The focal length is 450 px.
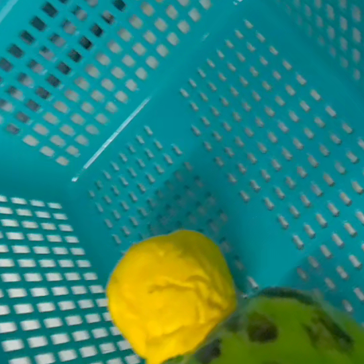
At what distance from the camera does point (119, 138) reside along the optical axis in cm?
35.7

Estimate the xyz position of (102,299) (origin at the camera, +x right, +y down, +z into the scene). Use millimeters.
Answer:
(-50, 75, 303)

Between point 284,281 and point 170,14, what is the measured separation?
18.7 centimetres

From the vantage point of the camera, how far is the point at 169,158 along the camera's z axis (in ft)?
1.089

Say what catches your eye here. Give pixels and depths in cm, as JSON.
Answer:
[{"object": "basket", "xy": [351, 27], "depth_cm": 23.3}]

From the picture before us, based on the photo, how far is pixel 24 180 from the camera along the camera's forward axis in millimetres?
341

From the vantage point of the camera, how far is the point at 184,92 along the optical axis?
0.342m

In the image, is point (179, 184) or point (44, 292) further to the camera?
point (179, 184)

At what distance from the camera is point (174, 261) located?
0.234 meters

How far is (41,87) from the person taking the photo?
0.323 meters

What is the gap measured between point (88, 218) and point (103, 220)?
1.4cm

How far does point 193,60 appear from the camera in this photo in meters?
0.343

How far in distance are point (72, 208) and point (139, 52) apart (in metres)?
0.118

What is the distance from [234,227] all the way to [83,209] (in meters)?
0.127

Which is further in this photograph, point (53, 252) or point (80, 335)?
point (53, 252)

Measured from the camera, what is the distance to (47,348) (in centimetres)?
24.9

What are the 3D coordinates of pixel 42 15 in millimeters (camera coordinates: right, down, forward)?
(-81, -92, 299)

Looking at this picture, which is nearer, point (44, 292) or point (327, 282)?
point (327, 282)
